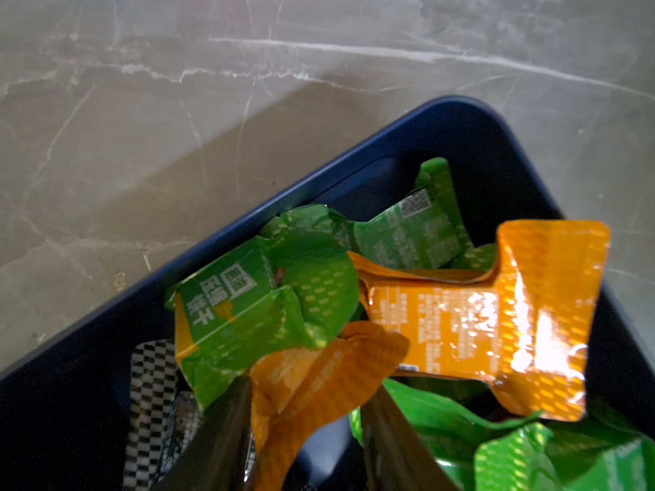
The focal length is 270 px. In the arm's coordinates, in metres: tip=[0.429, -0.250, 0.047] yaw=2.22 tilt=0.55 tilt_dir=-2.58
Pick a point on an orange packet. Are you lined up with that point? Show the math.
Orange packet: at (332, 361)
Spot straight below the gripper: (301, 393)
Gap right in the image ≈ 0.009 m
Gap up in the image ≈ 0.012 m
Image right, in the arm's axes = (cos(yaw), sin(yaw)) = (cos(2.22), sin(2.22)) = (-0.605, 0.797)
Image up, in the arm's axes = (-sin(yaw), cos(yaw)) = (-0.797, -0.605)
Move = gap right × image right + gap up × image up = 0.009 × (-0.605, 0.797) + 0.012 × (-0.797, -0.605) = (-0.015, 0.000) m
Goal = tip + move = (0.429, -0.250) + (-0.015, 0.000) = (0.414, -0.250) m
Length of the move = √((-0.015)² + 0.000²) = 0.015 m
Lined up (within 0.02 m)? 0.015 < 0.02, so yes
